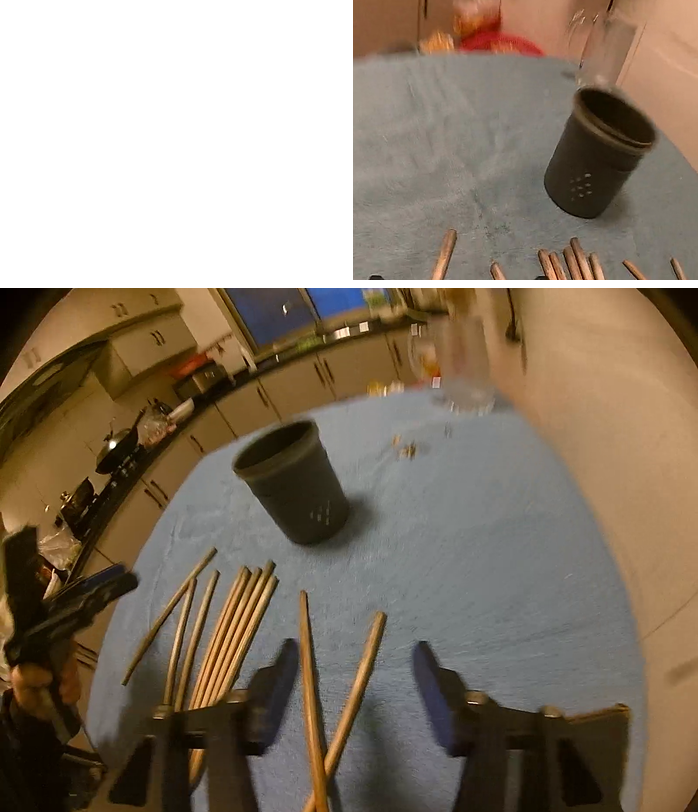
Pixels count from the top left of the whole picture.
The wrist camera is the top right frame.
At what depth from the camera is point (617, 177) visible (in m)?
0.218

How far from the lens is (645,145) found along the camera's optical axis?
0.661 ft

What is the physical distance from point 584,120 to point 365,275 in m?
0.193

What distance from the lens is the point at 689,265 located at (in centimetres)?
25.3

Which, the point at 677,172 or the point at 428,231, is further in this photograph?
the point at 677,172

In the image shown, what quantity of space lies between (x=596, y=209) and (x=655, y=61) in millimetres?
502

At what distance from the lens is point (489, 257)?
193mm

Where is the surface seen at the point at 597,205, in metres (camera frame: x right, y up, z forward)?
(0.065, -0.054, 0.240)

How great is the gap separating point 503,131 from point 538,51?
0.647m

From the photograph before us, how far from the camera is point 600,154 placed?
0.681 feet

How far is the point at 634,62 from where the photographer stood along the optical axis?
2.139ft

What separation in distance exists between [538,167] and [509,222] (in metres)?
0.081

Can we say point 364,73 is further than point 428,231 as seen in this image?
Yes

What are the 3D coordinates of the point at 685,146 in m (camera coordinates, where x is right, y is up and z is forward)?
(0.355, 0.008, 0.548)

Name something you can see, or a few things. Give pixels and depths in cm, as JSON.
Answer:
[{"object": "dark holder cup", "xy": [599, 157], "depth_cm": 20.9}]

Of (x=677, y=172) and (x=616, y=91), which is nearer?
(x=677, y=172)

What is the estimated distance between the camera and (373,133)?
26.2 cm

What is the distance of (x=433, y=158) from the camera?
257 millimetres
